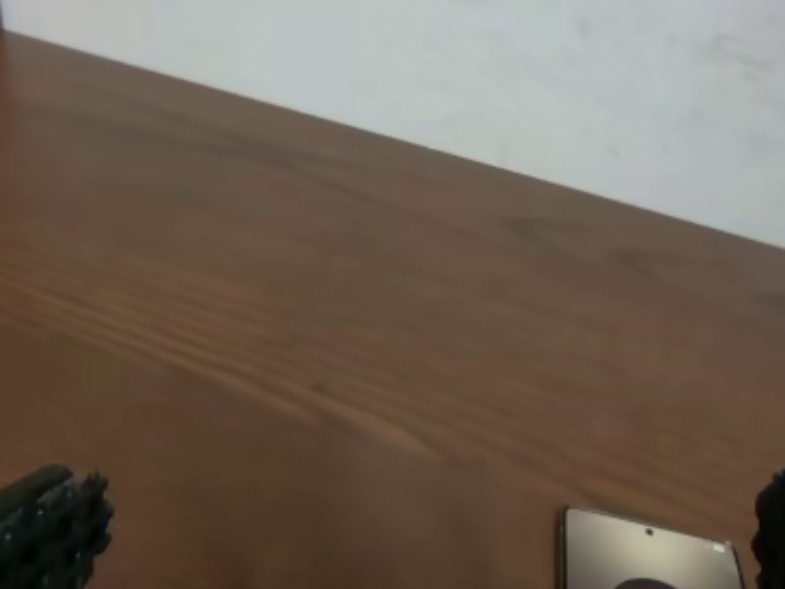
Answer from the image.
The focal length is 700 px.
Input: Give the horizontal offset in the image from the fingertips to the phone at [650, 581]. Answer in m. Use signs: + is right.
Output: +0.088
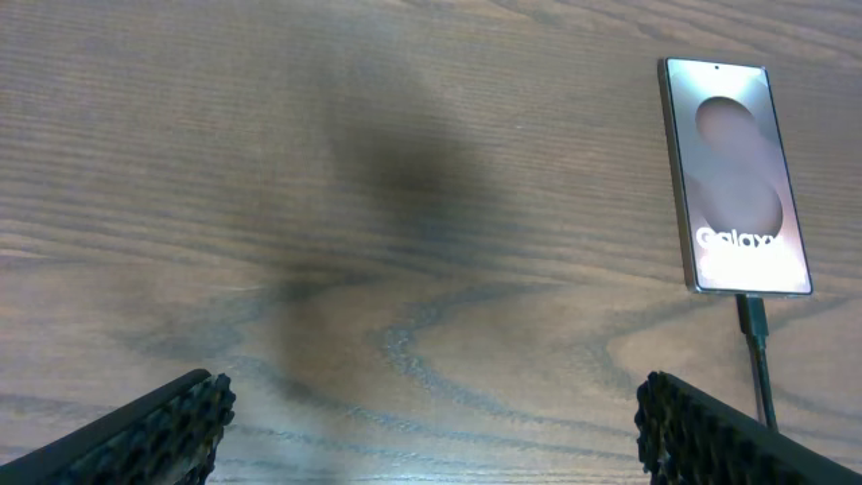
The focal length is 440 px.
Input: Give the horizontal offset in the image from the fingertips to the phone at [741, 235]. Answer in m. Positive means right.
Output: +0.192
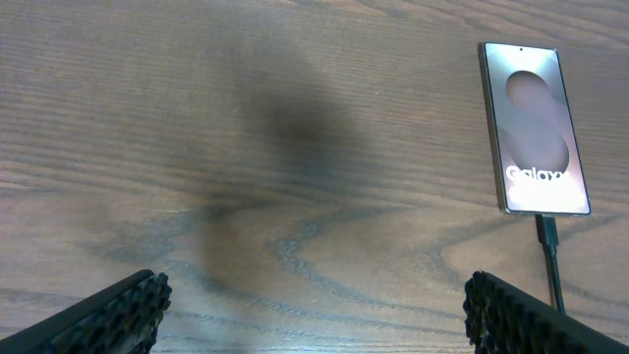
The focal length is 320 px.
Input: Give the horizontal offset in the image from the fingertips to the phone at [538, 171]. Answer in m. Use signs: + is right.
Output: +0.190
